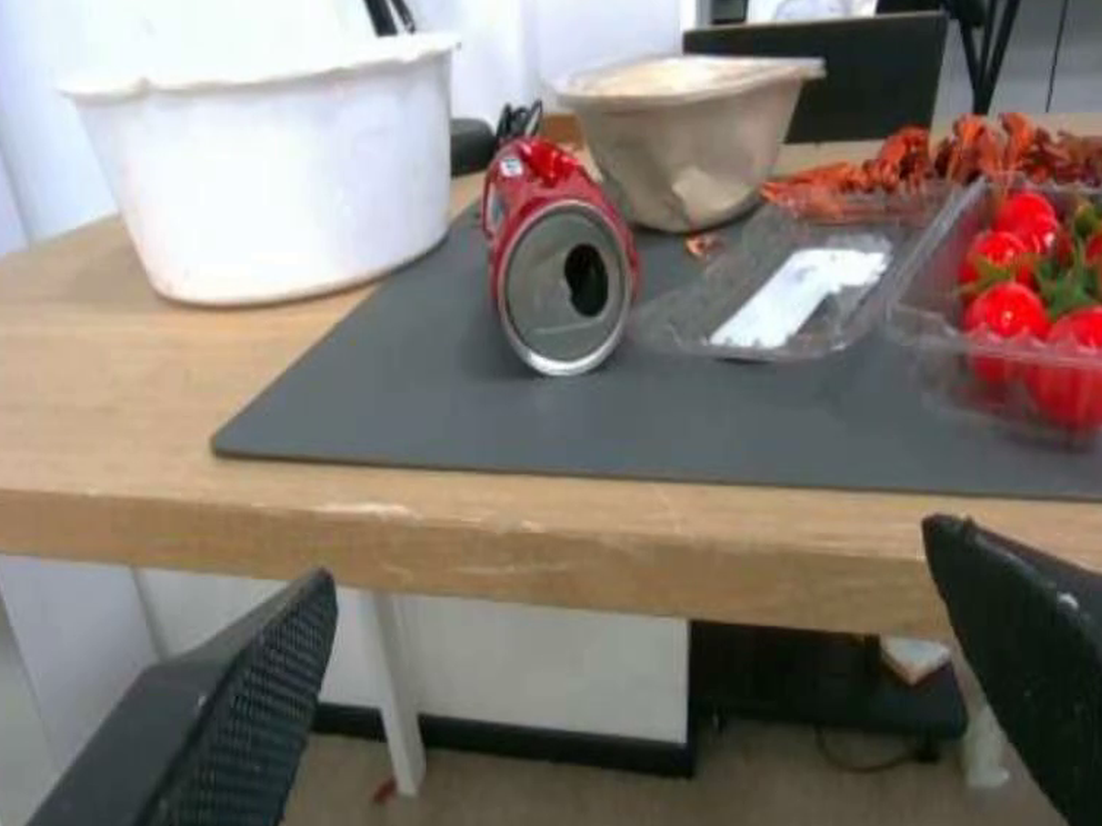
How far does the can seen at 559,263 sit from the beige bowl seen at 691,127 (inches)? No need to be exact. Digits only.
6

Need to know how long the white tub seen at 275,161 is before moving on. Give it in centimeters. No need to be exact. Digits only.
19

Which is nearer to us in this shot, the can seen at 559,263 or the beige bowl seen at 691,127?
can

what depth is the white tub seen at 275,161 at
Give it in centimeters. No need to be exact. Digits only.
36

